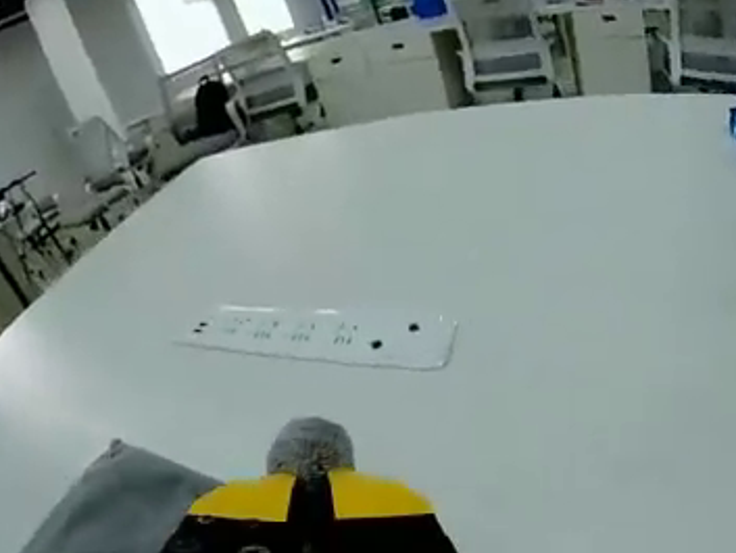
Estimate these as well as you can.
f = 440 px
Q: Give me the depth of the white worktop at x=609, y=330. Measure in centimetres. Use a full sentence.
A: Relative to the camera, the white worktop at x=609, y=330 sits at a depth of 29.6 centimeters.
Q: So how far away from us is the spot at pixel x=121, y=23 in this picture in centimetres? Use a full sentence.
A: Seen from the camera, the spot at pixel x=121, y=23 lies at a depth of 353.7 centimeters.
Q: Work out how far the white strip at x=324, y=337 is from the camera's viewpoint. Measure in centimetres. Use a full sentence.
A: The range from the camera to the white strip at x=324, y=337 is 38.0 centimeters.
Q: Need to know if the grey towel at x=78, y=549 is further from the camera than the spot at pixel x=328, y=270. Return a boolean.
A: false
